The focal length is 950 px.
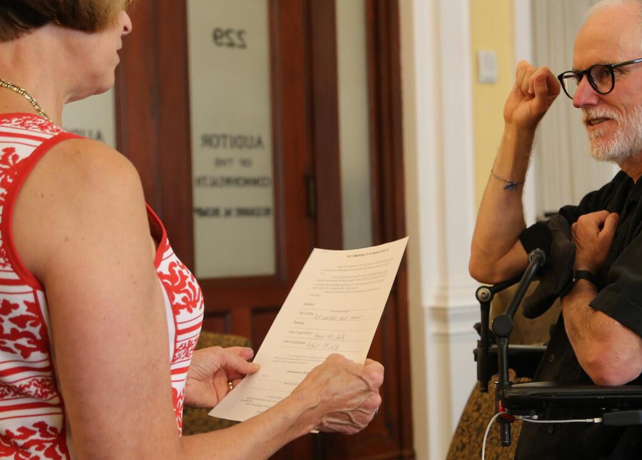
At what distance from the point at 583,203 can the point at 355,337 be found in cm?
101

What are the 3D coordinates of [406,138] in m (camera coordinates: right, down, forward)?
(0.40, -0.43, 4.41)

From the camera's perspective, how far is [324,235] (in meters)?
4.28

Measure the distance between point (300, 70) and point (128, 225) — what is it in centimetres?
339

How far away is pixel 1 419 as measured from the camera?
1.00m

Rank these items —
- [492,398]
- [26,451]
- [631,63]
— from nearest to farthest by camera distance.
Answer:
1. [26,451]
2. [631,63]
3. [492,398]

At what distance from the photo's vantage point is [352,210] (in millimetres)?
4393

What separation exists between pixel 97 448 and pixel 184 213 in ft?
10.0

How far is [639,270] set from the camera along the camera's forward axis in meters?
1.50

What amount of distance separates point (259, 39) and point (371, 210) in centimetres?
94

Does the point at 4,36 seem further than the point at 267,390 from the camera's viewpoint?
No

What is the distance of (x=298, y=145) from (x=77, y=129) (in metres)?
0.99

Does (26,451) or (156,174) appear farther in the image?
(156,174)

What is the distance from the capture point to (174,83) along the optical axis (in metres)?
3.95

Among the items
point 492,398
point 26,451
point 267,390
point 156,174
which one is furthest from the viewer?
point 156,174

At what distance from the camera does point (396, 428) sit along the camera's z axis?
4.47 meters

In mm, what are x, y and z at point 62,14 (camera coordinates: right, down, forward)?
(-278, -232, 1034)

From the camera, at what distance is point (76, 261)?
915 millimetres

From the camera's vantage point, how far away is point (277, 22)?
13.7ft

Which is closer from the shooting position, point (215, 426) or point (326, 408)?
point (326, 408)

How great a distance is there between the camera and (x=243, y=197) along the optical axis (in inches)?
163

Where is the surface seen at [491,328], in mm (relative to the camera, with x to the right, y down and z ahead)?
(289, 167, 1595)

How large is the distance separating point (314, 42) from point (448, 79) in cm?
64
